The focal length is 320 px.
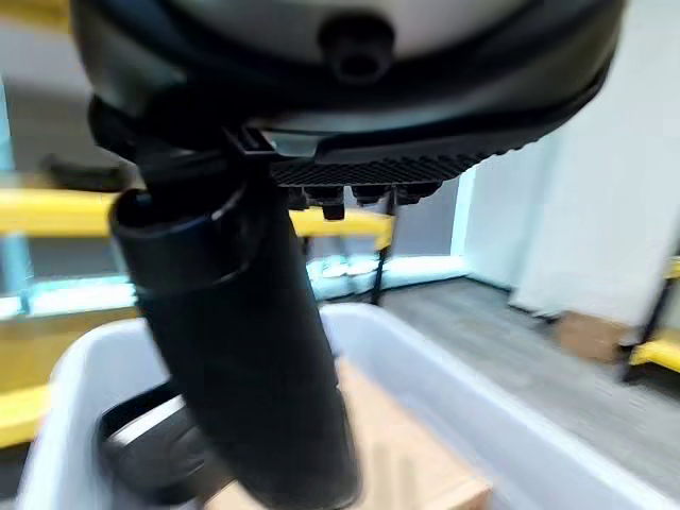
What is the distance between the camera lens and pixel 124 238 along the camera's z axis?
0.202ft

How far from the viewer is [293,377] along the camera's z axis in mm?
77

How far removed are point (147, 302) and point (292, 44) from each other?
0.182 ft

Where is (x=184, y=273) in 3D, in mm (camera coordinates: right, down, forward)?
(-30, 2, 62)

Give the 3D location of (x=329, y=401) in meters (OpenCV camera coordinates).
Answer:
(-0.002, 0.038, 0.088)

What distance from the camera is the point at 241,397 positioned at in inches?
2.99

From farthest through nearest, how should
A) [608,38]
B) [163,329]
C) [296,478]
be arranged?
[296,478]
[163,329]
[608,38]

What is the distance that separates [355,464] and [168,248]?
0.303ft

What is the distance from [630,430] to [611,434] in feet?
0.293

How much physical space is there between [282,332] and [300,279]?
0.042 ft

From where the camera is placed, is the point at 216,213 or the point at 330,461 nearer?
the point at 216,213

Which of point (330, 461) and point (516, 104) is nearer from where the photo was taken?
point (516, 104)

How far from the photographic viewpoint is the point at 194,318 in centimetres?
6.7

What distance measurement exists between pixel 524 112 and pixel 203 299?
6.7 cm

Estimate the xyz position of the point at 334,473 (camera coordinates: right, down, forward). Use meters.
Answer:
(-0.001, 0.064, 0.097)

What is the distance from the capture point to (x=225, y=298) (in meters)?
0.065

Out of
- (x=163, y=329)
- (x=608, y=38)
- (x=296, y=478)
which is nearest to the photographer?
(x=608, y=38)

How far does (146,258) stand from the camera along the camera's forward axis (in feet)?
0.202

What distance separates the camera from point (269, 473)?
8.8 cm

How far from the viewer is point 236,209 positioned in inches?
2.40

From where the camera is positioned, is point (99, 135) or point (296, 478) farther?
point (296, 478)

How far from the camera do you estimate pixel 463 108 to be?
5.1cm
